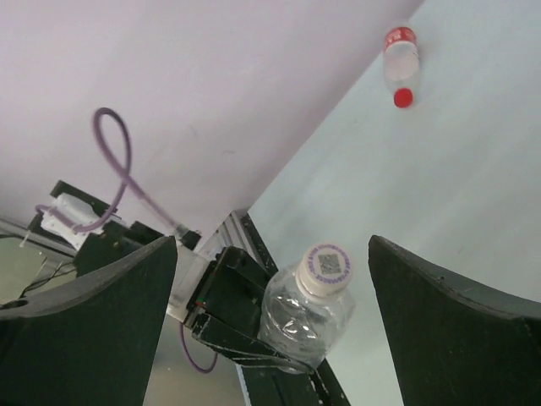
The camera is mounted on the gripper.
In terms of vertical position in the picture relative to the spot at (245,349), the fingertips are further up.
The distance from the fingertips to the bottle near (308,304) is 77 millimetres.
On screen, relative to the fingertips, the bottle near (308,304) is lower.
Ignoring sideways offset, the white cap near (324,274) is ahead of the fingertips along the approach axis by 8 millimetres.
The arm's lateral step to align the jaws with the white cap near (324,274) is 30 millimetres right.
